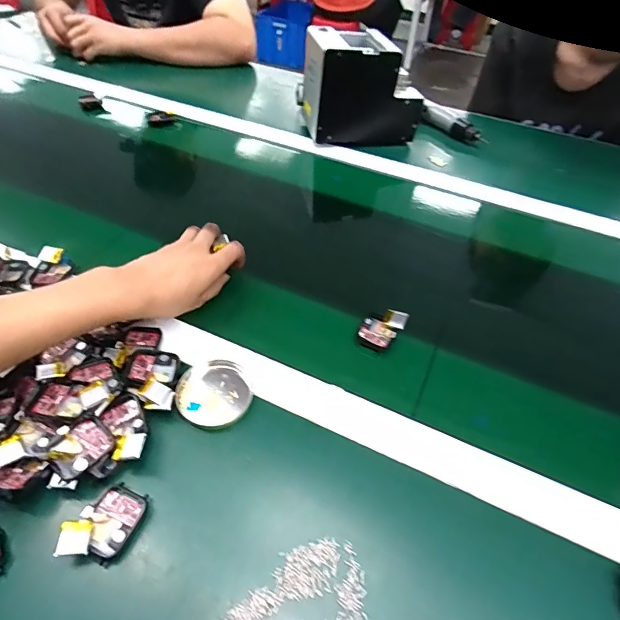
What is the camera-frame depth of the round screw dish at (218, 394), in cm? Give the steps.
Edges: (174, 395), (253, 395)
Actual size across the line of sight ~ 7.2 cm
Size in the image = 253 - 174 = 79 px
Focal length ~ 410 px
Distance from the camera = focal length * actual size / size in the image = 410 * 7.2 / 79 = 37.4 cm
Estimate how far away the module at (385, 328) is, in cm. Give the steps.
Edges: (390, 309), (372, 350)
Actual size across the line of sight ~ 4.8 cm
Size in the image = sqrt((390 - 372)**2 + (350 - 309)**2) = 45 px
Distance from the camera = focal length * actual size / size in the image = 410 * 4.8 / 45 = 43.7 cm
